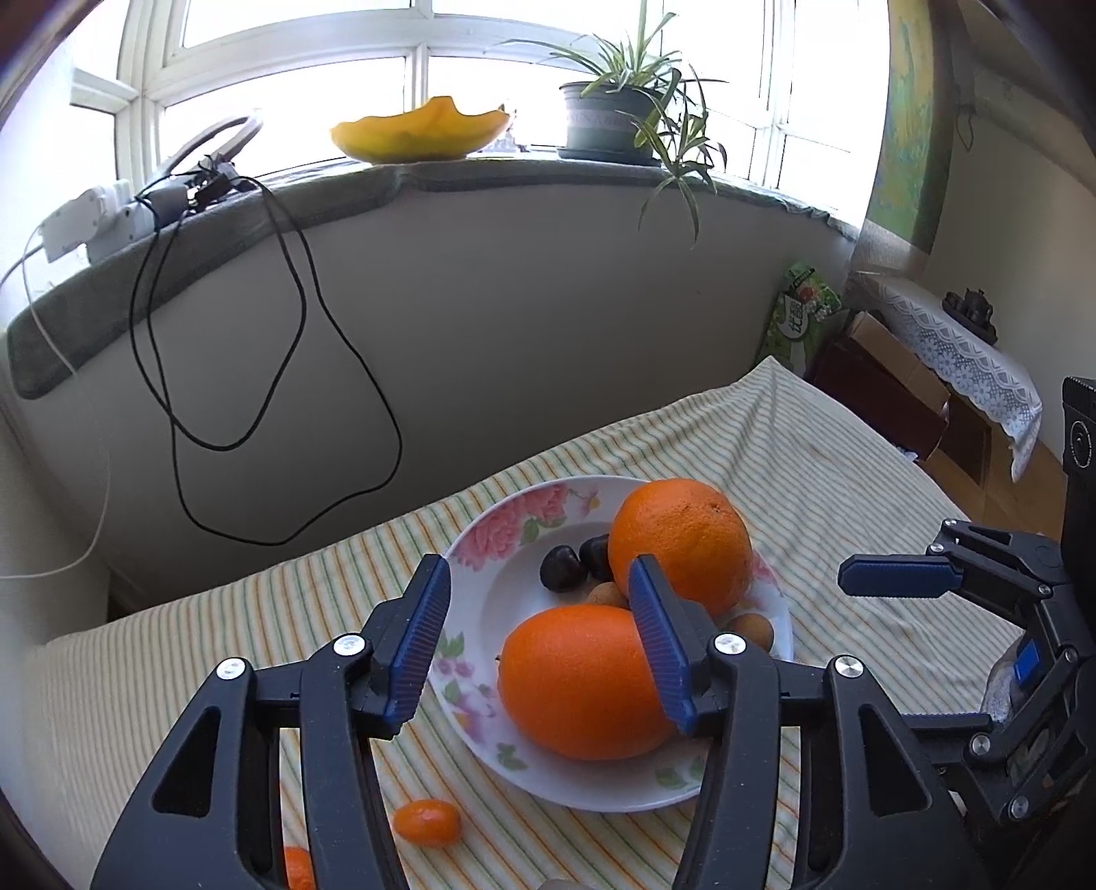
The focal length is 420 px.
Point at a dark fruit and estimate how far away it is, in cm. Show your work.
Location: (561, 569)
Endpoints: (542, 583), (578, 558)
Size in the image = sqrt((578 - 542)^2 + (583 - 558)^2) = 44 px
Real size ≈ 2.3 cm
Depth = focal length * real size / size in the image = 420 * 2.3 / 44 = 22.0 cm
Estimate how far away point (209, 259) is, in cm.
23.0
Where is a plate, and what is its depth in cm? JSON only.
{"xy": [496, 554], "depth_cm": 21.3}
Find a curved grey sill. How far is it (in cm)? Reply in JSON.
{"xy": [211, 242], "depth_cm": 22.4}
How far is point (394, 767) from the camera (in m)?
0.144
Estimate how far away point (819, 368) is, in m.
0.726
